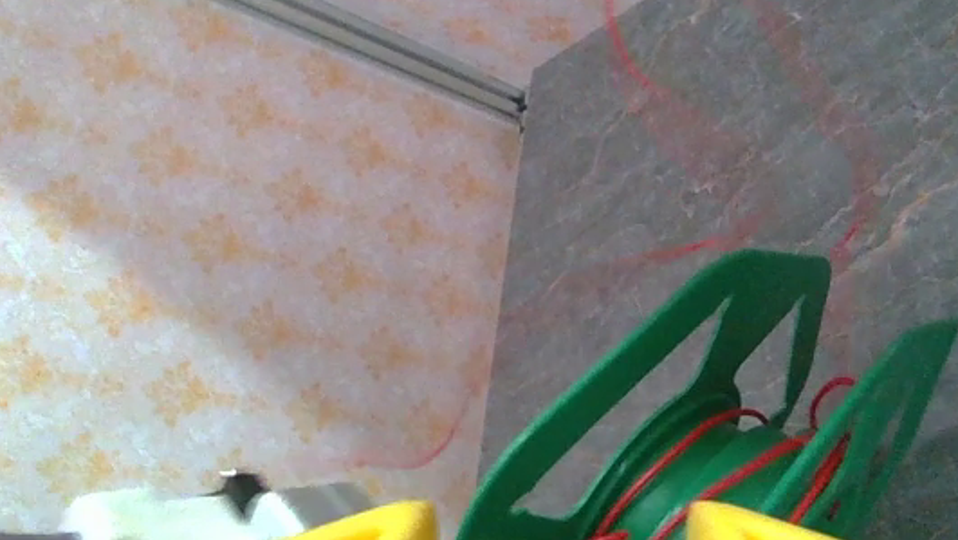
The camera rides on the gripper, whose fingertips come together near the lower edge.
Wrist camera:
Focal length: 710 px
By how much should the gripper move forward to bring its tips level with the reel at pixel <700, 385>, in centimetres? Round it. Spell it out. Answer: sixteen centimetres
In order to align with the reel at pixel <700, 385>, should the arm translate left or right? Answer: right
